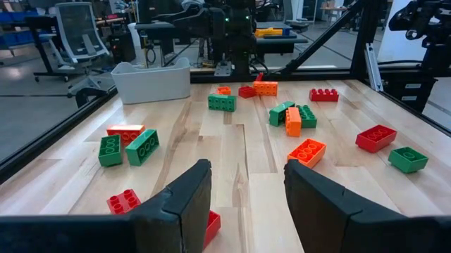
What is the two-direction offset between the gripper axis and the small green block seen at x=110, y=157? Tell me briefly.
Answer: Shift 19.2cm left and 10.7cm down.
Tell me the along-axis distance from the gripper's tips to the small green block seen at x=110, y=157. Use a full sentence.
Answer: Depth-wise, along the approach, the small green block seen at x=110, y=157 lies in front of the fingers by 21.7cm.
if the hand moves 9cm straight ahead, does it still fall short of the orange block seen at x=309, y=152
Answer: Yes
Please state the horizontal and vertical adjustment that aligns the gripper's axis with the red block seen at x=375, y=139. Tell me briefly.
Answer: Shift 22.5cm right and 8.4cm down.
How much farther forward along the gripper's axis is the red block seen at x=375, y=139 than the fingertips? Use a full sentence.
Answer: The remaining forward travel before the fingers are even with the red block seen at x=375, y=139 is 23.8cm.
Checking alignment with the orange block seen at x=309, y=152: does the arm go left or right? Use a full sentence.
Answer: Relative to my fingers, the orange block seen at x=309, y=152 is on my right.
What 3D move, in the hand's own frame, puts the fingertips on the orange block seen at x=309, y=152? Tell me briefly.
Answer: It's 11.1cm right, 9.3cm down and 21.1cm forward.
